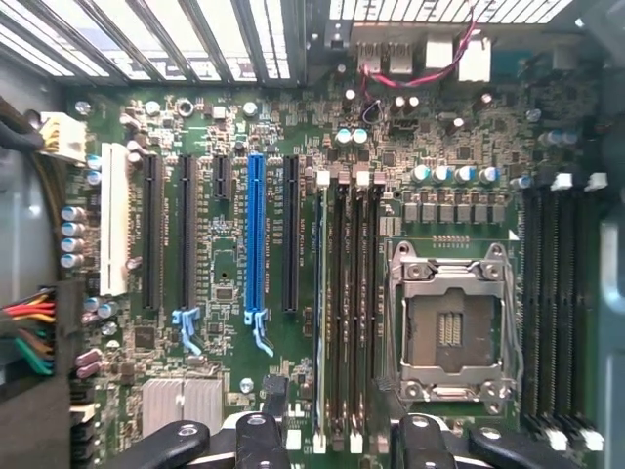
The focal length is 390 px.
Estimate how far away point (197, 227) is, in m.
0.231
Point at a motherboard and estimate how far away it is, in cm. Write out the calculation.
Position in the image: (328, 236)
Endpoints: (66, 271), (592, 269)
Apparent size = √((592 - 66)² + (271 - 269)²) = 526 px
Physical size ≈ 31.8 cm
Depth = focal length · physical size / apparent size = 390 · 31.8 / 526 = 23.6 cm
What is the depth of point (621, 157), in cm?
21.8
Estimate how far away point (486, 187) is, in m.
0.232
